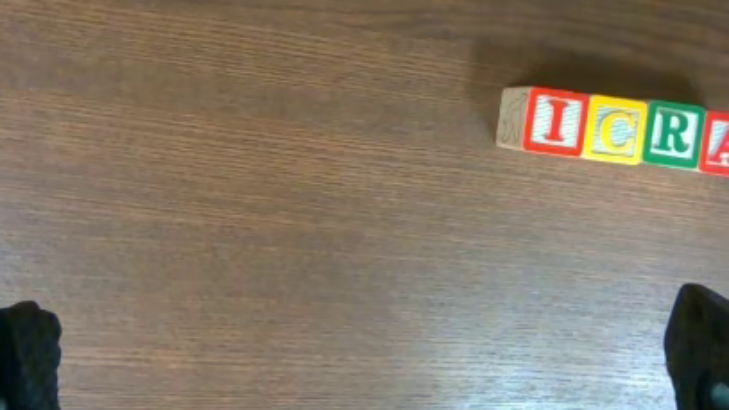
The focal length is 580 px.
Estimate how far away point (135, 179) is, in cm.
26.8
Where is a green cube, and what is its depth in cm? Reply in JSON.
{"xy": [676, 122], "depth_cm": 27.5}
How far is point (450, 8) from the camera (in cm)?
28.7
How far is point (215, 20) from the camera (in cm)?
27.1
